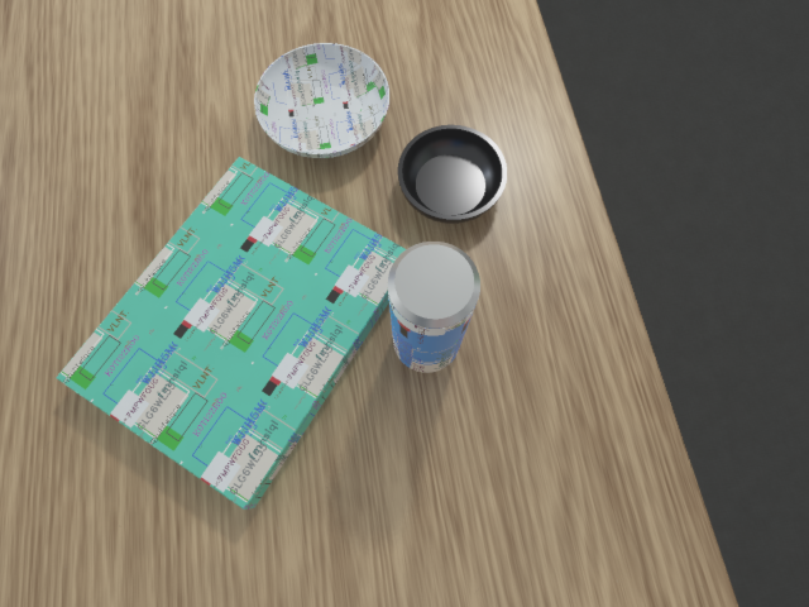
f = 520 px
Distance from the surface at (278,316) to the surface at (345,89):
238 mm
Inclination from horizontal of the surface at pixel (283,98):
33 deg
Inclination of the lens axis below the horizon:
71 deg
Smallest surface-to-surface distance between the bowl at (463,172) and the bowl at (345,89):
30 mm
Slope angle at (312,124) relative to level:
0 deg
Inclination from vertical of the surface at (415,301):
90 deg
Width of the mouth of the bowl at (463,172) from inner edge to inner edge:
84 mm
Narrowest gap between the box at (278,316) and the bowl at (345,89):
27 mm
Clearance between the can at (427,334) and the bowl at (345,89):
147 mm
